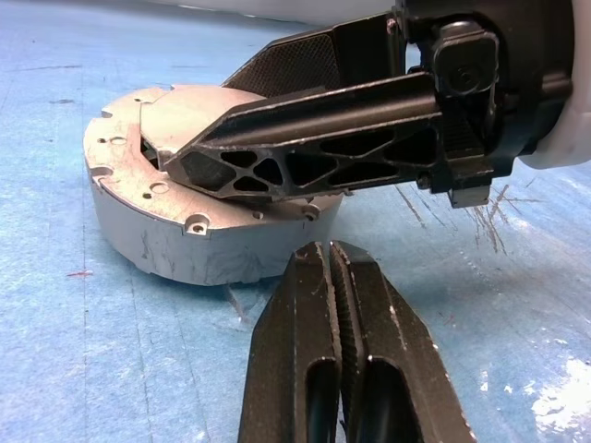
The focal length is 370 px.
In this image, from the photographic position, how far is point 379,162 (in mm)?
85

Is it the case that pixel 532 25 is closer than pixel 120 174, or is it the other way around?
pixel 532 25

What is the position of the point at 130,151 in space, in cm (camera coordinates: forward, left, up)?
(12.2, 5.6, 2.3)

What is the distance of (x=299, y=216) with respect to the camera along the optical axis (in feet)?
0.380

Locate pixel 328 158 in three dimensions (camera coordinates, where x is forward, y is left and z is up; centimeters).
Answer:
(8.7, -0.8, 1.5)

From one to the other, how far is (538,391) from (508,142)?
87mm

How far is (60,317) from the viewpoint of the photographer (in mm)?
109

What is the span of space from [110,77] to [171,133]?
19.1 cm

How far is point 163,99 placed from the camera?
140 millimetres

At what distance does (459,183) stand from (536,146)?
0.098ft

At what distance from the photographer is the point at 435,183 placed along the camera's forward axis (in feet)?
0.291

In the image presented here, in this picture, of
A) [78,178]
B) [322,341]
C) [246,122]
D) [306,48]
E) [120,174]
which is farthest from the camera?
[78,178]

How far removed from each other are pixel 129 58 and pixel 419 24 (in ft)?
0.981

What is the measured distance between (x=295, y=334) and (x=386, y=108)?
0.170ft

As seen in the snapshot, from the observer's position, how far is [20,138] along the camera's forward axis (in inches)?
7.20

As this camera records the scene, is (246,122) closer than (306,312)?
No

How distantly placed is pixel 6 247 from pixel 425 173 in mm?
140

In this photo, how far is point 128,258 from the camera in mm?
120

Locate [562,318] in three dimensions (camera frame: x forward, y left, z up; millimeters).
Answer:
(149, -111, -41)

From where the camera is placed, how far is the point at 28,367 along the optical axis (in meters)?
0.096

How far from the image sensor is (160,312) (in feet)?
0.384

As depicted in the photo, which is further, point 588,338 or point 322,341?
point 588,338

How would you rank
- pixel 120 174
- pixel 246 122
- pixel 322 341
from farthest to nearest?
1. pixel 120 174
2. pixel 246 122
3. pixel 322 341
